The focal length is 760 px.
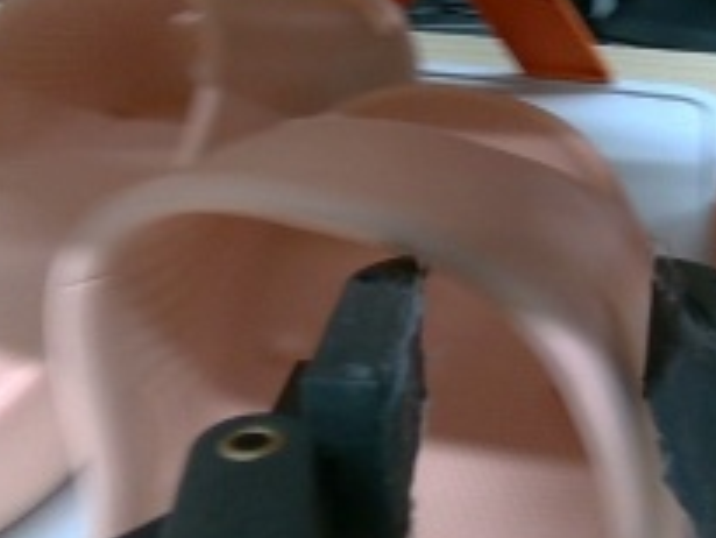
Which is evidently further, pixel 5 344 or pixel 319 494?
pixel 5 344

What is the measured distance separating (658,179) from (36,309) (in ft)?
0.62

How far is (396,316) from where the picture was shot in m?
0.08

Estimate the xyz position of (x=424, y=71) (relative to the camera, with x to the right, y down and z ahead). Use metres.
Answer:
(0.030, -0.085, 0.328)

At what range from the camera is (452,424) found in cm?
17.1

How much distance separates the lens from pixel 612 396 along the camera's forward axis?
0.09 metres

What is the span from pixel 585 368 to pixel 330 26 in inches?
7.26

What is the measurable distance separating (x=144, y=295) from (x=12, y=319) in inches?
2.04

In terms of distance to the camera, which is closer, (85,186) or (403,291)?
(403,291)

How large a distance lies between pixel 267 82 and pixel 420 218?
12.5 centimetres

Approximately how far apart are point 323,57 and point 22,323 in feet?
0.39

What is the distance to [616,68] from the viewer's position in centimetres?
32.2

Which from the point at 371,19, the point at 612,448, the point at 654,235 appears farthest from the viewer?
the point at 371,19

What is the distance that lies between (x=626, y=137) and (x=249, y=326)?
0.555ft

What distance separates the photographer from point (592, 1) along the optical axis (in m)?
1.96

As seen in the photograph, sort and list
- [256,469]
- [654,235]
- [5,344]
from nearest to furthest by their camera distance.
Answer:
[256,469]
[5,344]
[654,235]

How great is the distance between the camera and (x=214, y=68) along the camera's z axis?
19.7cm

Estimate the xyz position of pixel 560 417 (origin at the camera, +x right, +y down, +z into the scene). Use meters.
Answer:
(0.046, 0.033, 0.166)

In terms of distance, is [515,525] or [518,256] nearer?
[518,256]

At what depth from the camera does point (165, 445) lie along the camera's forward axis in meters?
0.15

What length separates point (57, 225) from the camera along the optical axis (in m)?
0.21

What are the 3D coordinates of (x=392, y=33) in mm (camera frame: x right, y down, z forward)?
(14, -87, 282)

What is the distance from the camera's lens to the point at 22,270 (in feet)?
0.62
